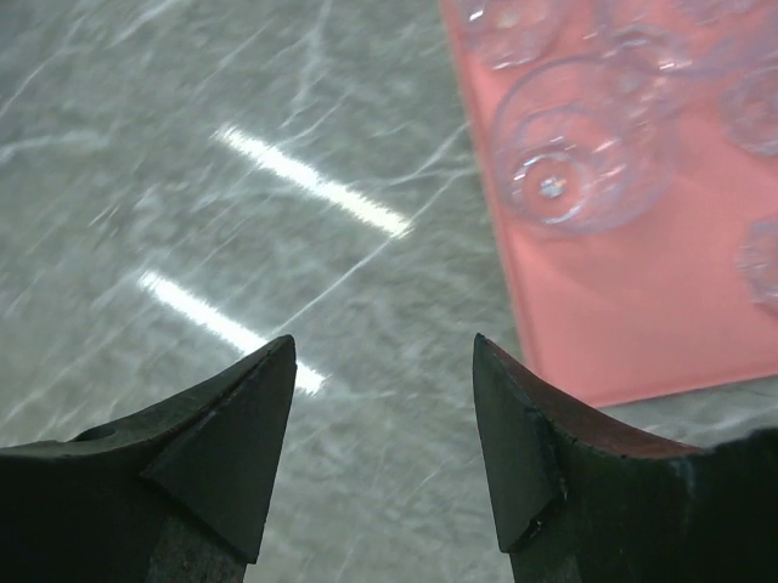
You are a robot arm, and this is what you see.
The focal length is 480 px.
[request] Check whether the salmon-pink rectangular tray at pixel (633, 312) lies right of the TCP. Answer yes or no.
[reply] Yes.
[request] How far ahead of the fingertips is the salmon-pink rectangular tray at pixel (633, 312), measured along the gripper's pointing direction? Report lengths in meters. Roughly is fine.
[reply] 0.10 m.
